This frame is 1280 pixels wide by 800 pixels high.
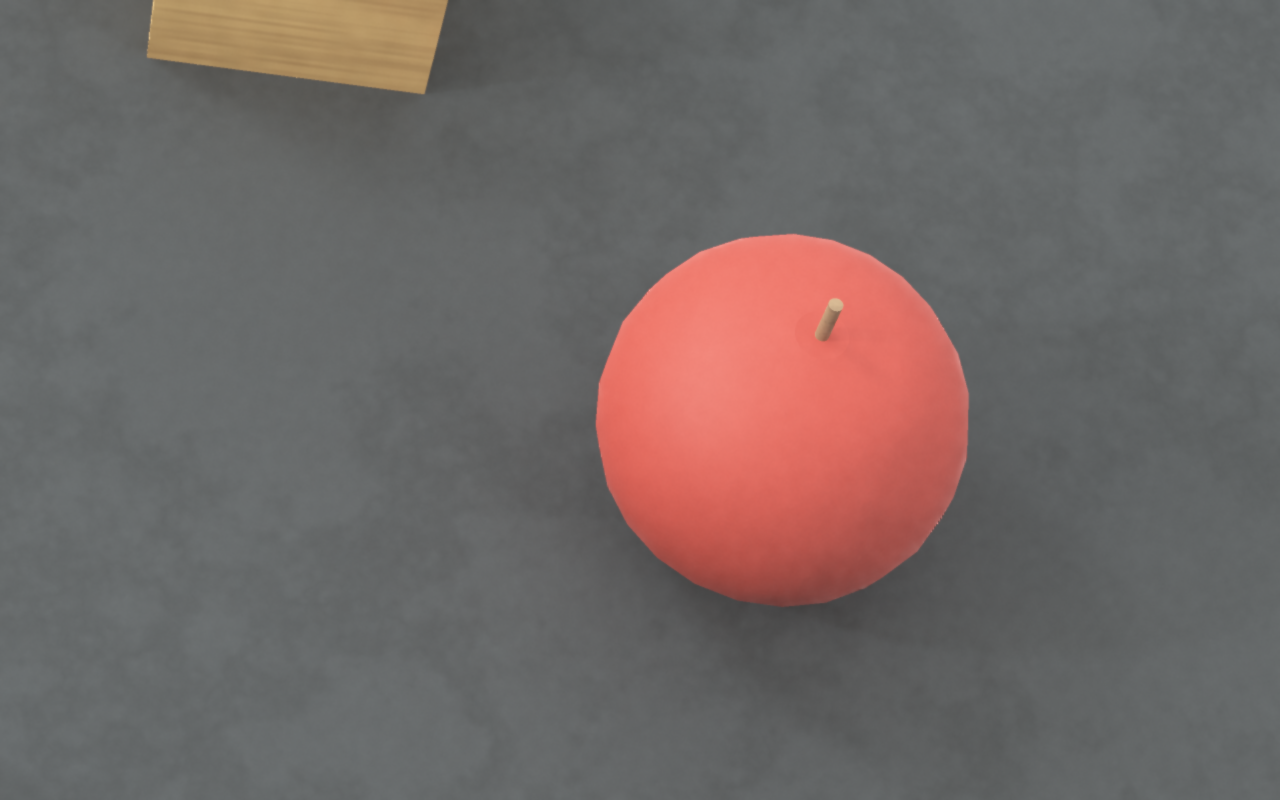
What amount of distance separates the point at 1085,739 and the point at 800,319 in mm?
100

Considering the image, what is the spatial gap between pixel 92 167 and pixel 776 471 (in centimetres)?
15.0

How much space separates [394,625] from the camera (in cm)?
65.8

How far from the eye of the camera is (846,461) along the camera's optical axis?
2.061ft

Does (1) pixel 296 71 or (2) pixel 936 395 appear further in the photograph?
(1) pixel 296 71

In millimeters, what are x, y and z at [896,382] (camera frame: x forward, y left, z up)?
(633, -43, 3)

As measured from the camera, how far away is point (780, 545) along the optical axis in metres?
0.63

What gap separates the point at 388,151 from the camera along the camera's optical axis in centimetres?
70.5

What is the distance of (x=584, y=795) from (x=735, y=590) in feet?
0.14

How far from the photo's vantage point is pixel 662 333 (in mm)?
639

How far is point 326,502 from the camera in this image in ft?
2.19

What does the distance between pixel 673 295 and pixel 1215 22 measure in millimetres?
170

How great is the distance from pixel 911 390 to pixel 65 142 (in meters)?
0.17

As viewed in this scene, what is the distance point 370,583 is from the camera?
66.1cm

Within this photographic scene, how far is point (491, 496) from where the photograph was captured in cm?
67.4

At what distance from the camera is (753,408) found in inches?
24.69

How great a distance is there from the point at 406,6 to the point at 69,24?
0.219 ft

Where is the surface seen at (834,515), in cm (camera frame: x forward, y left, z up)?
(63.1, -3.3, -1.9)

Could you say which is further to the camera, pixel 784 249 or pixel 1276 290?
pixel 1276 290

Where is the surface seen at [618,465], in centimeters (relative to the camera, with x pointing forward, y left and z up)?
(64.5, 0.4, -1.1)
